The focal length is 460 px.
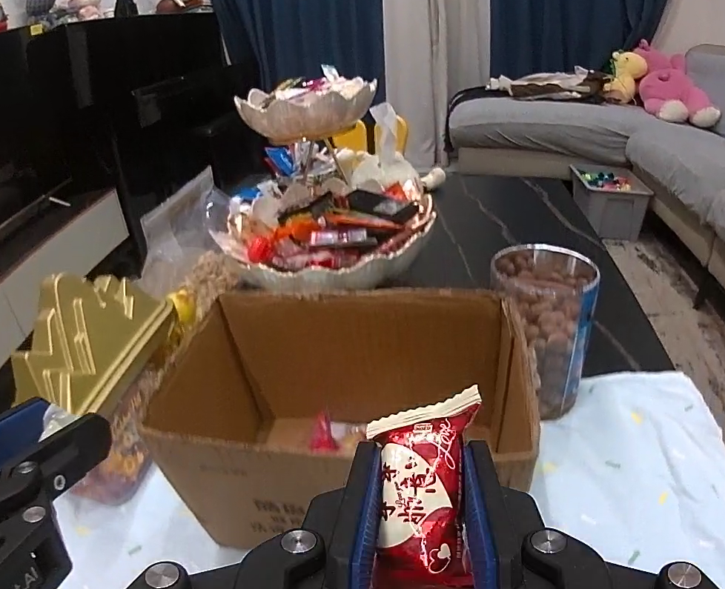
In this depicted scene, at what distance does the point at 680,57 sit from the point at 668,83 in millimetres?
475

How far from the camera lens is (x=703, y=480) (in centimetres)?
29.1

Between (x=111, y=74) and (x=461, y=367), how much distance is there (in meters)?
1.997

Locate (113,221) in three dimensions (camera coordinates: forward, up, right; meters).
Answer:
(1.538, 0.289, -0.946)

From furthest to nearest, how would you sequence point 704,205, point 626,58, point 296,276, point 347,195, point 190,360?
point 626,58 → point 704,205 → point 347,195 → point 296,276 → point 190,360

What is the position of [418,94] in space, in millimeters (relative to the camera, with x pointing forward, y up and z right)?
(2324, 1098, 278)

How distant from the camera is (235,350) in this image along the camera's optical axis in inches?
14.98

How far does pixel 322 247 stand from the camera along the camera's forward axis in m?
0.516

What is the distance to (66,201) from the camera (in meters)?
1.507

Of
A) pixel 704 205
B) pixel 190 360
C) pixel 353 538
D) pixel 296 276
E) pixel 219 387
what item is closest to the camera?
pixel 353 538

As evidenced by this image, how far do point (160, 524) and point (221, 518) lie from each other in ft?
0.353

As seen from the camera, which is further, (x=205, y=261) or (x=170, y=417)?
(x=205, y=261)

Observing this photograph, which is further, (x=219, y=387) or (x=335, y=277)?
(x=335, y=277)

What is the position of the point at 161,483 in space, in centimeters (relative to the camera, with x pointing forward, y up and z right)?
(37.9, -17.2, -19.6)

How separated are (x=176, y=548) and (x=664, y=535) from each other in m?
0.400

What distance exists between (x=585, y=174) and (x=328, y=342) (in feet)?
5.212

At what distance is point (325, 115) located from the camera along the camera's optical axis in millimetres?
537

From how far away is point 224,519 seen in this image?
0.929 feet

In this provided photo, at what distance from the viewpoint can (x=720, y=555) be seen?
0.229 metres

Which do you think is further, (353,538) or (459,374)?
(459,374)

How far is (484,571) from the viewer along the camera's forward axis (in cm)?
6.5

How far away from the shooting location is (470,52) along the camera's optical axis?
2258 millimetres

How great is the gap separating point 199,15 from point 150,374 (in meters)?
2.524
